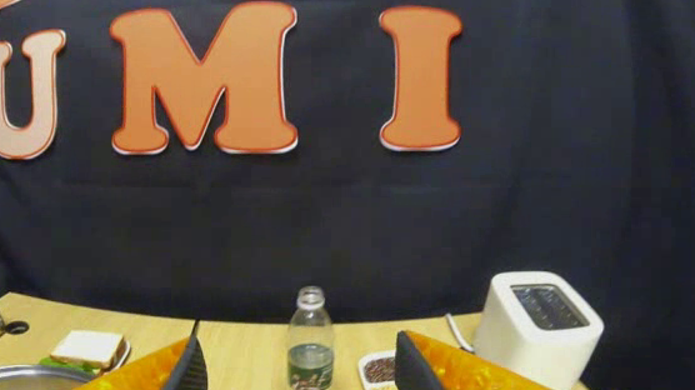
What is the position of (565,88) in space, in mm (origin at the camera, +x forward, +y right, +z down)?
(730, 470, -241)

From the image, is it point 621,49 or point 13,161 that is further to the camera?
point 621,49

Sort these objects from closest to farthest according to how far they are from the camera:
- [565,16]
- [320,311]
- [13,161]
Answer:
1. [320,311]
2. [13,161]
3. [565,16]

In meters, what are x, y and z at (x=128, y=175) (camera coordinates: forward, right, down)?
(0.658, -0.402, -0.036)

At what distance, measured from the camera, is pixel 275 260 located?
755mm

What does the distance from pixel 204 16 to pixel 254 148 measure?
0.29m

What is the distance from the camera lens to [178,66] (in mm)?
624

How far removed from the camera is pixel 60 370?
357 millimetres

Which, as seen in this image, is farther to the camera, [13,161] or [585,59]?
[585,59]

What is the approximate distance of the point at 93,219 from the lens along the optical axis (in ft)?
2.18

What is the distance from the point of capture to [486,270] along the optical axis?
0.81m

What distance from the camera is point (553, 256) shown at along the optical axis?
80.2 centimetres

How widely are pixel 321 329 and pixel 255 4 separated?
0.60 meters

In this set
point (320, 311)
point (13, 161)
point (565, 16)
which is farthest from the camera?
point (565, 16)

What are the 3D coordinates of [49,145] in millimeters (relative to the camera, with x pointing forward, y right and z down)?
(611, -571, -100)

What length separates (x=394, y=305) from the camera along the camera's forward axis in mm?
807

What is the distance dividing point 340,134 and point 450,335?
0.46 metres

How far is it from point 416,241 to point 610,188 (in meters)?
0.47

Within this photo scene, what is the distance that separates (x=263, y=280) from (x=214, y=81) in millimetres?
438

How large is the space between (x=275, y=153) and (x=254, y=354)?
0.40 metres

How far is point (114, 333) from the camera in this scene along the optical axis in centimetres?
59.1

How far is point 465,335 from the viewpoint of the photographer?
26.02 inches
